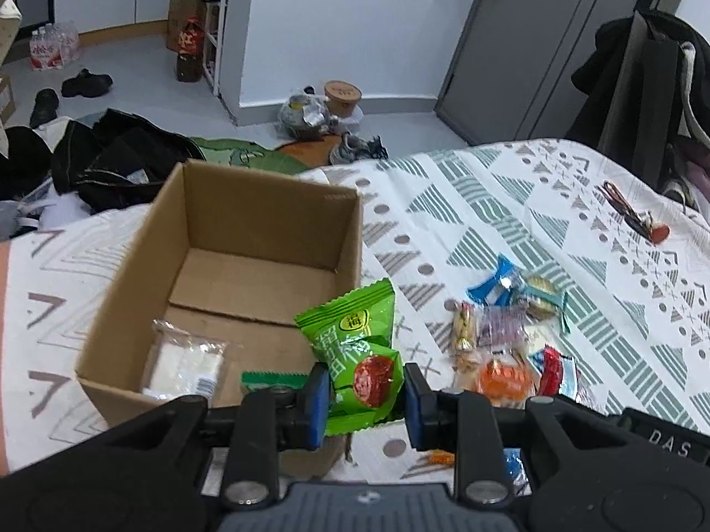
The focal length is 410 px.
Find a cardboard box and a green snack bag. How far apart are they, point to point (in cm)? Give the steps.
Cardboard box: at (240, 260), depth ≈ 36.0 cm
Green snack bag: at (355, 343), depth ≈ 14.0 cm
Gap in the image plane ≈ 11.7 cm
Depth gap = 36.0 - 14.0 = 22.0 cm
Total distance = sqrt(gap in the image plane^2 + depth gap^2) = sqrt(11.7^2 + 22.0^2) = 24.9 cm
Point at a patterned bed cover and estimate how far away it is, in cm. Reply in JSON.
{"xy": [619, 304], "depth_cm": 43.9}
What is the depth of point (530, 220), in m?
0.51
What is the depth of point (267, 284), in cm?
35.0
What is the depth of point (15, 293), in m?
0.26
